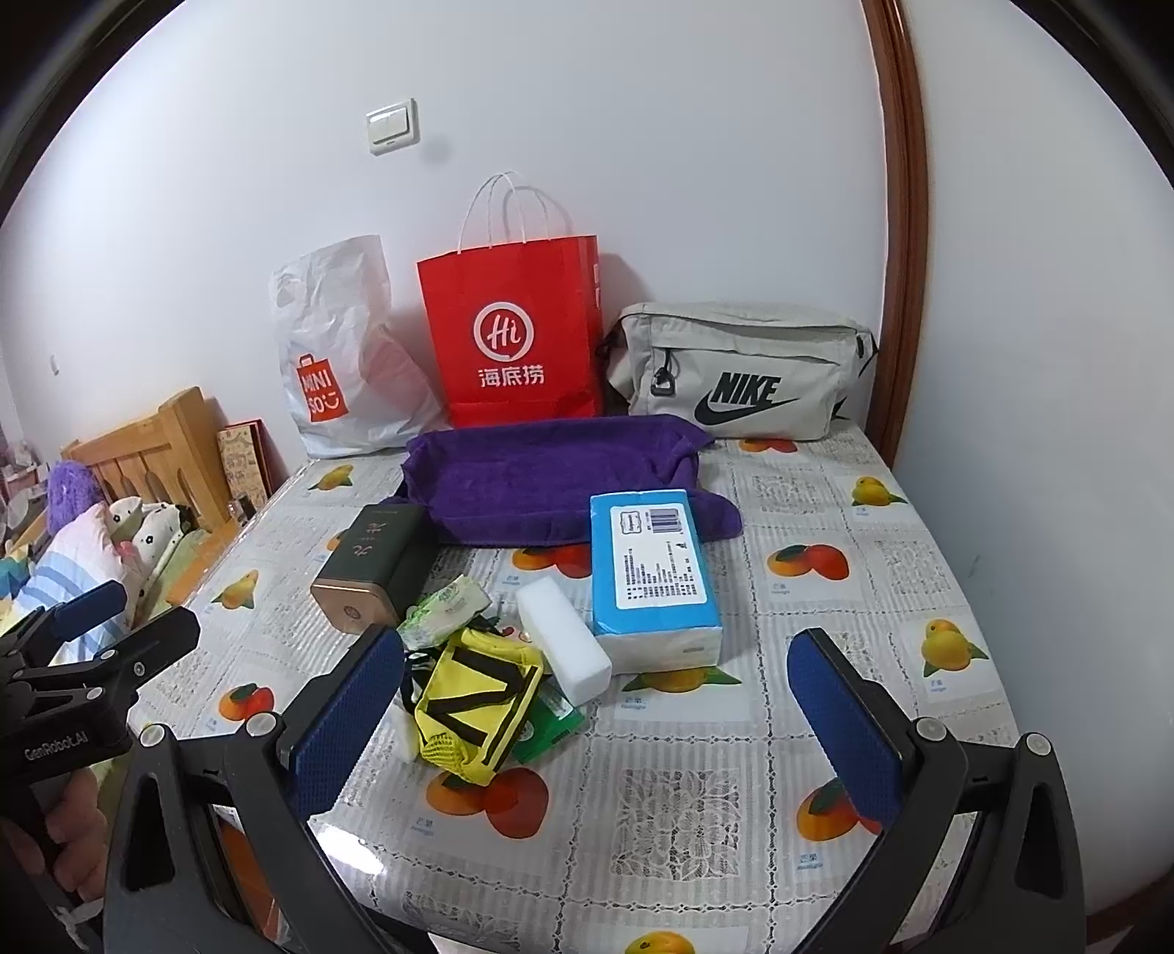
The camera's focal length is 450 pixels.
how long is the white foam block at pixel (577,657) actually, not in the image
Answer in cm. About 8.7 centimeters
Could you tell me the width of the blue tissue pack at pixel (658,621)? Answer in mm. About 87 millimeters
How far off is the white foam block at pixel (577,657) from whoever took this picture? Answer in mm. About 268 millimeters
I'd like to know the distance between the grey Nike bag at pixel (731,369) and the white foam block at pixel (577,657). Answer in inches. About 16.9 inches
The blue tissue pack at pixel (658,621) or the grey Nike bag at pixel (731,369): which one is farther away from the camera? The grey Nike bag
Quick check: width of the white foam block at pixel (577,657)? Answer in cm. About 3.2 centimeters
